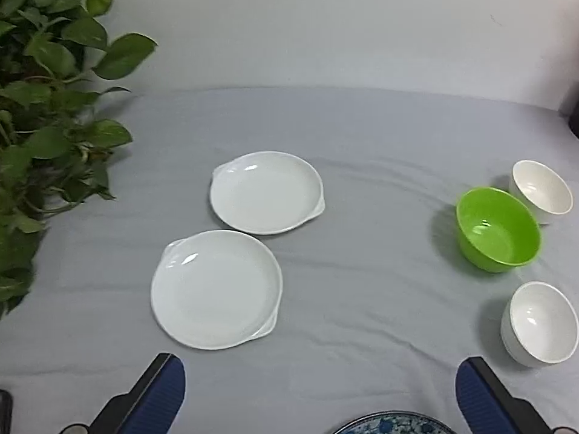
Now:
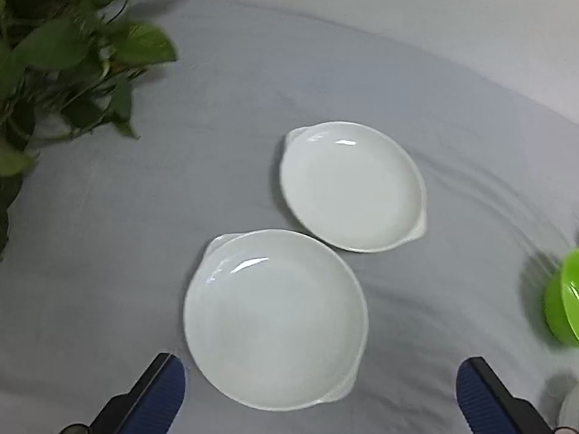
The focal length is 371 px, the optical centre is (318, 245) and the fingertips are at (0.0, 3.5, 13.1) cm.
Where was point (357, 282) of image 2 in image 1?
[272, 253]
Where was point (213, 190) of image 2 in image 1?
[167, 218]
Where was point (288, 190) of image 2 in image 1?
[216, 206]
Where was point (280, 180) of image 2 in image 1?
[211, 202]
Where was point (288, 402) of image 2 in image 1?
[229, 341]
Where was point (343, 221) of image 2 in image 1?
[260, 217]
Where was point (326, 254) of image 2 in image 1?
[247, 239]
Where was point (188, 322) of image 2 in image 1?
[154, 302]
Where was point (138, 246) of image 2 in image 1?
[120, 263]
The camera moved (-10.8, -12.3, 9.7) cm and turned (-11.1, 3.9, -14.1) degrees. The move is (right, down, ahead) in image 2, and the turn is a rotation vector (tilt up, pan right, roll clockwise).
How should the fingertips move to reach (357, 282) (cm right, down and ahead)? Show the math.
Same point in image 1: (272, 253)
Lens distortion: small
Without the rotation = (272, 253) rotated by (11.1, -3.9, 14.1) degrees = (254, 166)
Disparity in y = 166 − 282 = -116 px
Pixels from centre = 166 − 245 = -79 px
Depth = (focal length × move down − pixels from centre × move ahead) ÷ disparity = (371 × (-12.3) − (-79) × 9.7) ÷ (-116) = (-4563.3 − (-766.3)) ÷ (-116) = -3797 ÷ (-116) = 32.7 cm
Right of the camera = (x − centre x) × depth ÷ focal length = (357 − 318) × 32.7 ÷ 371 = 3.4 cm
Down from the camera = (y − centre y) × depth ÷ focal length = (282 − 245) × 32.7 ÷ 371 = 3.3 cm
From the fingertips = (right, down, depth) − fingertips = (3.4, 3.3, 32.7) − (0.0, 3.5, 13.1) = (3.4, -0.2, 19.6) cm
If I closed now, would that point be between the fingertips? no
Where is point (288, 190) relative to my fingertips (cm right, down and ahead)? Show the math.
Same point in image 1: (216, 206)
Lens distortion: small
Without the rotation = (216, 206) rotated by (11.1, -3.9, 14.1) degrees = (206, 101)
Disparity in y = 101 − 190 = -89 px
Pixels from centre = 101 − 245 = -144 px
Depth = (focal length × move down − pixels from centre × move ahead) ÷ disparity = (371 × (-12.3) − (-144) × 9.7) ÷ (-89) = (-4563.3 − (-1396.8)) ÷ (-89) = -3166.5 ÷ (-89) = 35.6 cm
Right of the camera = (x − centre x) × depth ÷ focal length = (288 − 318) × 35.6 ÷ 371 = -2.9 cm
Down from the camera = (y − centre y) × depth ÷ focal length = (190 − 245) × 35.6 ÷ 371 = -5.3 cm
From the fingertips = (right, down, depth) − fingertips = (-2.9, -5.3, 35.6) − (0.0, 3.5, 13.1) = (-2.9, -8.8, 22.5) cm
If I closed now, would that point be between the fingertips? no
